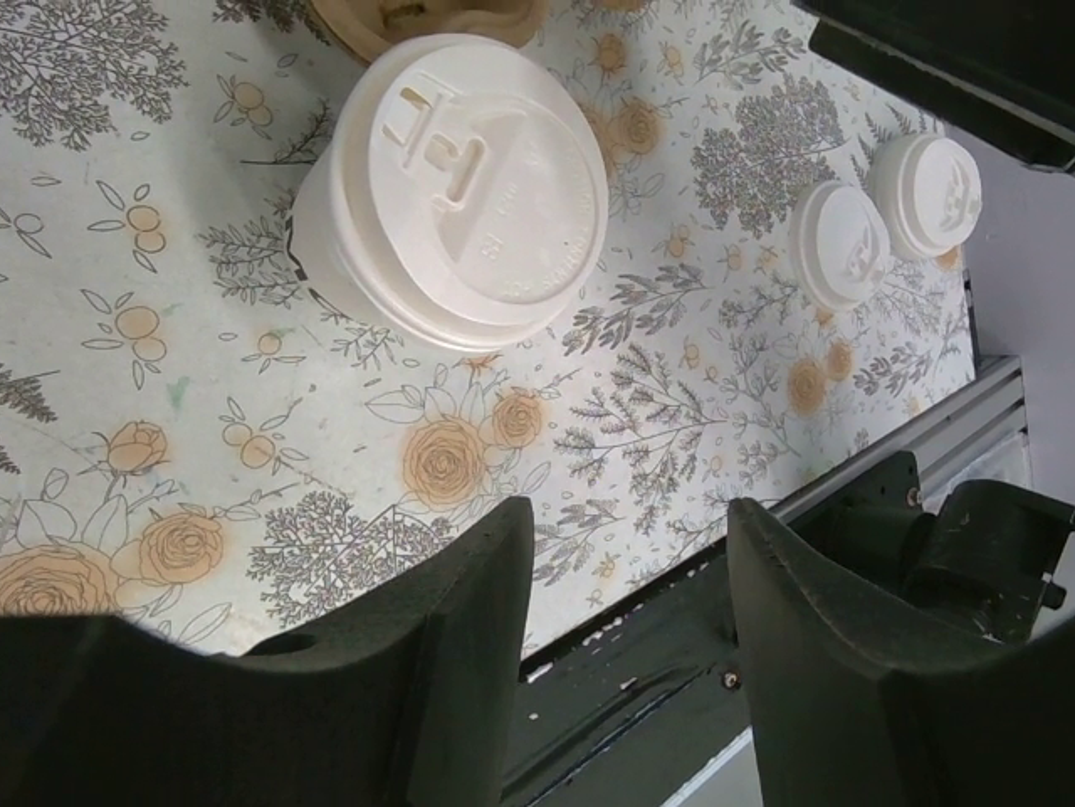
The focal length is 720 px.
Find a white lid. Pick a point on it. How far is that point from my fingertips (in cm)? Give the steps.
Where the fingertips would meet: pixel (632, 502), depth ≈ 14.9 cm
White lid: pixel (840, 242), depth ≈ 48.5 cm
Forward = object depth - fingertip depth = 48.5 - 14.9 = 33.6 cm
Right of the fingertips ≈ 13.5 cm
Down from the fingertips ≈ -13.2 cm
Distance = √(forward² + right² + down²) = √(33.6² + 13.5² + (-13.2)²) = 38.5 cm
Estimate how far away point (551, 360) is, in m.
0.362
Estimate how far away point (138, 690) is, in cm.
3.7
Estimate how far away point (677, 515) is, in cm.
42.1
